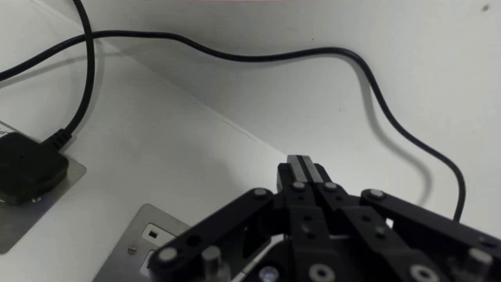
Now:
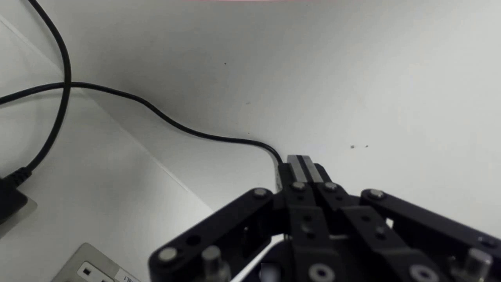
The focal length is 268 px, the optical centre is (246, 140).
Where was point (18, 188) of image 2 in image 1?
[59, 151]
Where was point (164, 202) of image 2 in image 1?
[229, 153]
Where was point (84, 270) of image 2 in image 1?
[150, 233]
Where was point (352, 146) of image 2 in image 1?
[485, 7]
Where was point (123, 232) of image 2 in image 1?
[187, 189]
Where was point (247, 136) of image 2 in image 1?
[312, 43]
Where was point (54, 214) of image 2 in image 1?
[106, 176]
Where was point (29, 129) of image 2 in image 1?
[66, 93]
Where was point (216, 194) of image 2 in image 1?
[289, 135]
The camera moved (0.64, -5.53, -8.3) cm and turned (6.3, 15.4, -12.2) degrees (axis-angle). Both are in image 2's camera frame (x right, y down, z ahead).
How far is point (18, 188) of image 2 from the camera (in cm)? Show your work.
In image 1: (59, 151)
Lens distortion: small
Without the rotation = (59, 151) rotated by (-6.3, -15.4, 12.2) degrees = (-78, 127)
Disparity in x = -78 − 18 = -96 px
Pixels from centre = -78 − 246 = -324 px
Depth = (focal length × move right − pixels from centre × move ahead) ÷ disparity = (268 × 0.64 − (-324) × (-8.3)) ÷ (-96) = (171.52 − 2689.2) ÷ (-96) = -2517.68 ÷ (-96) = 26.2 cm
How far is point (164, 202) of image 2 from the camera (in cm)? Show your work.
In image 1: (229, 153)
Lens distortion: small
Without the rotation = (229, 153) rotated by (-6.3, -15.4, 12.2) degrees = (148, 172)
Disparity in y = 172 − 202 = -30 px
Pixels from centre = 172 − 140 = 32 px
Depth = (focal length × move down − pixels from centre × move ahead) ÷ disparity = (268 × (-5.53) − 32 × (-8.3)) ÷ (-30) = (-1482.04 − (-265.6)) ÷ (-30) = -1216.44 ÷ (-30) = 40.5 cm
